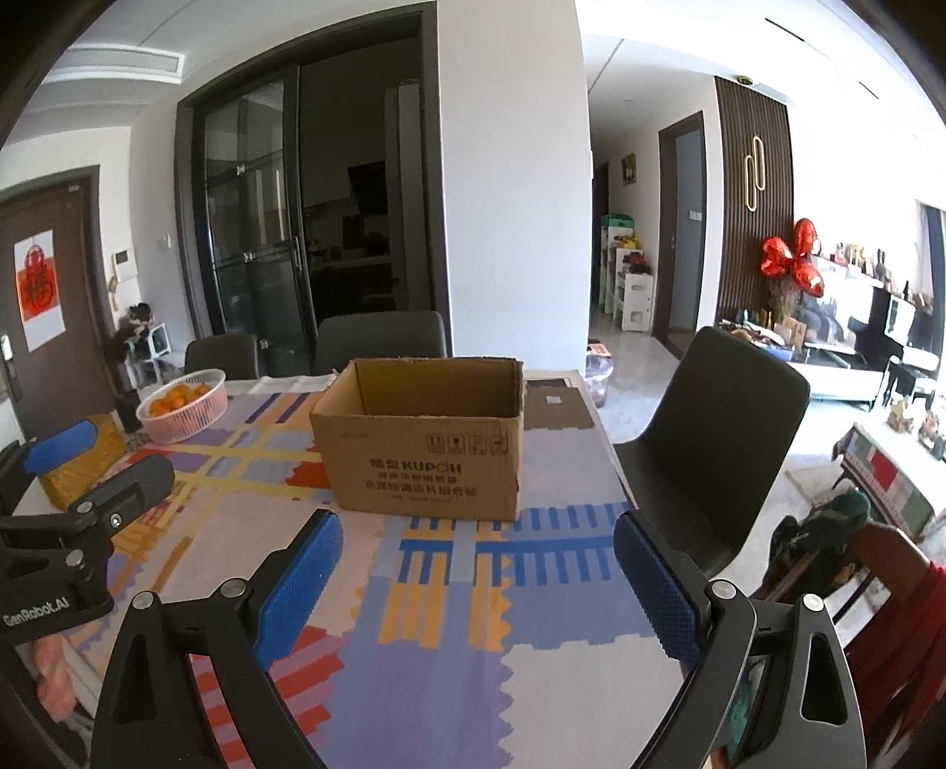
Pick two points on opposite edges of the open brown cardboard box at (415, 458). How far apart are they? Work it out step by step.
Physical span ≈ 20.7 cm
Edge pixels: (413, 516), (419, 357)
Apparent span = √((419 − 413)² + (516 − 357)²) = 159 px
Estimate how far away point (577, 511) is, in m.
0.431
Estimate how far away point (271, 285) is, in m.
1.634
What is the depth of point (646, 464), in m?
0.844
